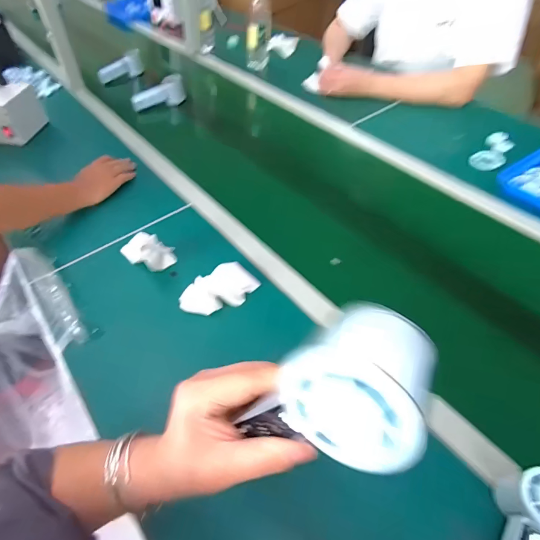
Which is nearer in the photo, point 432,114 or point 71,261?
point 71,261

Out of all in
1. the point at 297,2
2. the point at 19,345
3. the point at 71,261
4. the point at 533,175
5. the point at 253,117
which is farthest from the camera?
the point at 297,2

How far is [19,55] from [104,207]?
1024 millimetres

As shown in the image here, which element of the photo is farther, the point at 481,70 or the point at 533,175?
the point at 481,70

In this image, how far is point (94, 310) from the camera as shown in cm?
51.3

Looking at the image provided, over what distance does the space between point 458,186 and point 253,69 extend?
786 millimetres

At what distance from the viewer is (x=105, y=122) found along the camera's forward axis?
92.6 centimetres

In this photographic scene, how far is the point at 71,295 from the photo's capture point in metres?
0.53

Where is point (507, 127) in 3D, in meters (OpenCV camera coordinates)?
(0.563, -0.340, 0.964)

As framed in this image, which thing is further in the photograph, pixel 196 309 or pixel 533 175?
pixel 533 175

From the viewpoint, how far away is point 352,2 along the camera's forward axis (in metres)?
1.21

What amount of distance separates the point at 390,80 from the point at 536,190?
484 mm

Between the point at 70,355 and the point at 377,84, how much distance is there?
41.02 inches

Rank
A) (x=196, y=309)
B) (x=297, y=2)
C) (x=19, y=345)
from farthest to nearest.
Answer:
(x=297, y=2) → (x=19, y=345) → (x=196, y=309)

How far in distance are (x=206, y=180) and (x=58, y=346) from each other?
81.7 cm

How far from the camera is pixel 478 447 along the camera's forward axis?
44.5 centimetres

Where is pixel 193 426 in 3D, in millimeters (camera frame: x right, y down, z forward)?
(-49, 100, 203)

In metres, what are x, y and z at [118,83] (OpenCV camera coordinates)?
(-0.534, -0.636, 1.156)

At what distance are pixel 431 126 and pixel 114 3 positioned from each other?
5.098 ft

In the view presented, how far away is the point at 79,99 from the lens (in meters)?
1.02

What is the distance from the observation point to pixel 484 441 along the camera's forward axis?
450 millimetres

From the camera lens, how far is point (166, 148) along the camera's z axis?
1075mm

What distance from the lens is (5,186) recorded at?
0.57 metres
